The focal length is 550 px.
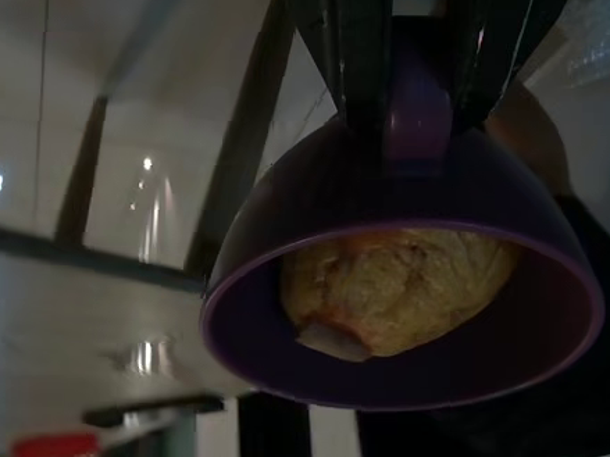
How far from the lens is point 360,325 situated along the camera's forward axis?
148 millimetres

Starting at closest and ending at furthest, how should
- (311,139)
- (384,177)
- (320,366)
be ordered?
(384,177) → (311,139) → (320,366)

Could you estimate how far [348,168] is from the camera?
95mm

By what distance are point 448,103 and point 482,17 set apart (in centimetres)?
1.5

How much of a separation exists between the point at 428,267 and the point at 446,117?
60 millimetres

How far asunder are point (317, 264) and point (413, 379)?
5.0 cm

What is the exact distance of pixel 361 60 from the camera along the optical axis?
0.240 feet

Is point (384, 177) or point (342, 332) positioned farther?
point (342, 332)

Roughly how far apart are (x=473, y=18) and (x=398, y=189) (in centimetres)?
3.0

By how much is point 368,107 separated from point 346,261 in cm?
6.3

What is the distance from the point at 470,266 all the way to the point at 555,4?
0.254 feet

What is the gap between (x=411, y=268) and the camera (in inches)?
5.27

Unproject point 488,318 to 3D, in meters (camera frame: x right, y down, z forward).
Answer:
(0.053, 0.026, 0.155)

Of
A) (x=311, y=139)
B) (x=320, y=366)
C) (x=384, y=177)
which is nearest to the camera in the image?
(x=384, y=177)

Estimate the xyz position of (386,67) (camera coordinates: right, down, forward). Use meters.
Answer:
(0.011, -0.022, 0.074)

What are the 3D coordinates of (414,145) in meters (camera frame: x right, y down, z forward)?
(0.017, -0.013, 0.082)

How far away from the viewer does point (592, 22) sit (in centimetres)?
67.4

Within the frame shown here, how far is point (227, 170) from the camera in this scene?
0.728 meters

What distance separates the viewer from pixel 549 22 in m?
0.068

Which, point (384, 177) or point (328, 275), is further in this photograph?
point (328, 275)

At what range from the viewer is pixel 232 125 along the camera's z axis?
0.788 m

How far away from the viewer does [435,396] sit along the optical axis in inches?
6.24

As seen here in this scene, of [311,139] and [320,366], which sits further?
[320,366]
